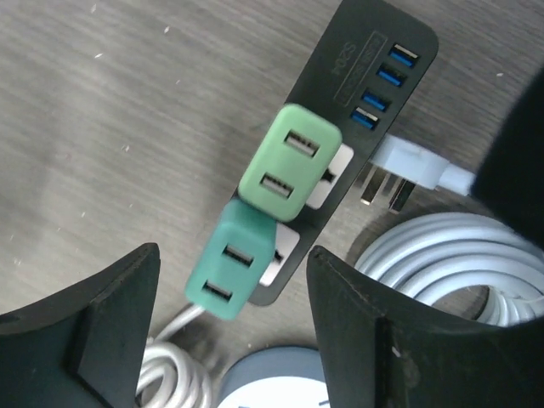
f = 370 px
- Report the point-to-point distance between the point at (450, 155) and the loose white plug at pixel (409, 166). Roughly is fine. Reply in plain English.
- Around 5 cm.
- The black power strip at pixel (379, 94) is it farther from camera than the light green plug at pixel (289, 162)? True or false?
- true
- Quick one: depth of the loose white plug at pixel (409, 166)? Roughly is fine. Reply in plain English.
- Roughly 18 cm from the viewpoint.
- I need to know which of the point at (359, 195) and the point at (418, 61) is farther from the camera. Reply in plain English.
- That's the point at (359, 195).
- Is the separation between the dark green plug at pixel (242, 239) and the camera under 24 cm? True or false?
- true
